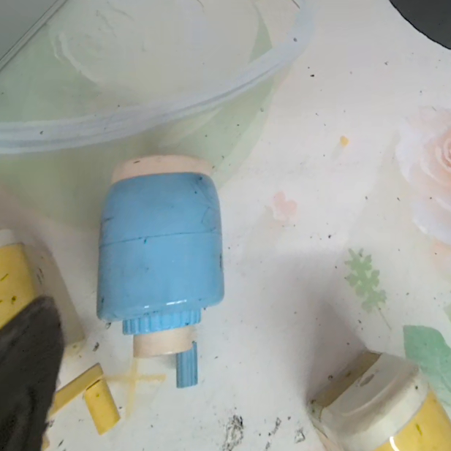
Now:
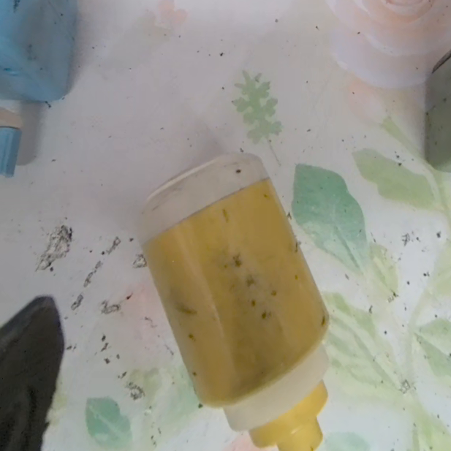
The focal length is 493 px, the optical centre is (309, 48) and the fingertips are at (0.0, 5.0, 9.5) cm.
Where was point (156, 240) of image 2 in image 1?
out of view
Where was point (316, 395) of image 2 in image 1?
out of view
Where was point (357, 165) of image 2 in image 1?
[449, 318]
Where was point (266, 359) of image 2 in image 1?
out of view
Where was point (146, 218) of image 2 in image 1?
[358, 437]
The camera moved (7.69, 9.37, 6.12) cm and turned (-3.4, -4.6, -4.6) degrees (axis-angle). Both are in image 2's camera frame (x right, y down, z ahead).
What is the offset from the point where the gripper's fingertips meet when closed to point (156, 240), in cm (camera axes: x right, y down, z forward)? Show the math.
Match in image 1: out of view, so can't triangulate
Depth by eye ≈ 15.1 cm
Right of the camera ≈ -4.7 cm
Down from the camera ≈ 5.5 cm
Offset = (right, down, depth) - fingertips = (-4.7, 5.5, 15.1) - (0.0, 5.0, 9.5) = (-4.7, 0.5, 5.6) cm
Between the fingers? no
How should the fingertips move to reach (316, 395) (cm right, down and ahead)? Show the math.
Match in image 1: out of view, so can't triangulate
Depth by eye ≈ 14.9 cm
Right of the camera ≈ 0.2 cm
Down from the camera ≈ 9.8 cm
Offset = (right, down, depth) - fingertips = (0.2, 9.8, 14.9) - (0.0, 5.0, 9.5) = (0.2, 4.8, 5.4) cm
Between the fingers? no
